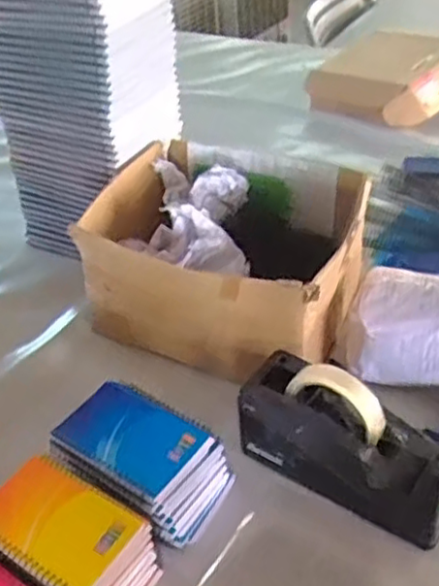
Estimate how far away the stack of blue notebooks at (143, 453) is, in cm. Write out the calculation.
Endpoints: (76, 407), (213, 514)
Actual span ≈ 16.9 cm
Apparent span = √((213 − 76)² + (514 − 407)²) = 174 px
Focal length ≈ 670 px
Depth = focal length × actual span / apparent span = 670 × 16.9 / 174 = 65.1 cm
